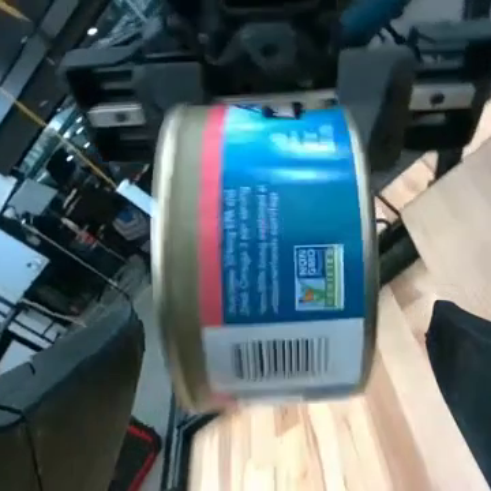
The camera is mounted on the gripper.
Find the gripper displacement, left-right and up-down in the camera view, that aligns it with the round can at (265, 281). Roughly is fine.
left by 6 mm, up by 17 mm
